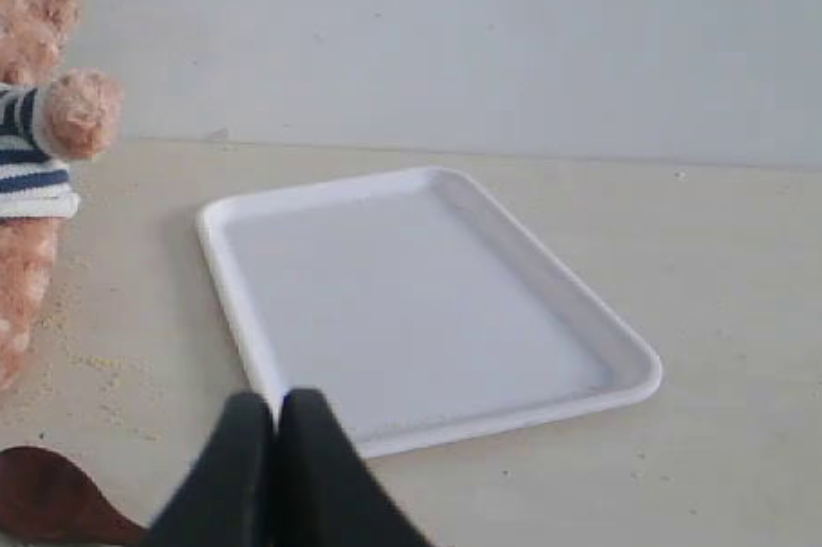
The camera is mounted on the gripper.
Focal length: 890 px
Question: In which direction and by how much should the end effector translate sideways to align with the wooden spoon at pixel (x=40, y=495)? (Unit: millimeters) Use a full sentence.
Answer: The left-right offset of the wooden spoon at pixel (x=40, y=495) with respect to the end effector is 98 mm to the left.

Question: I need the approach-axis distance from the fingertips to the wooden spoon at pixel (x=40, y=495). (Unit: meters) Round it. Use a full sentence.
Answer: The remaining forward travel before the fingers are even with the wooden spoon at pixel (x=40, y=495) is 0.21 m.

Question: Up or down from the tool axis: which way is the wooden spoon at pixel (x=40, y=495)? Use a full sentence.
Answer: In the tool frame, pointing straight at the wooden spoon at pixel (x=40, y=495) requires the gripper to move down.

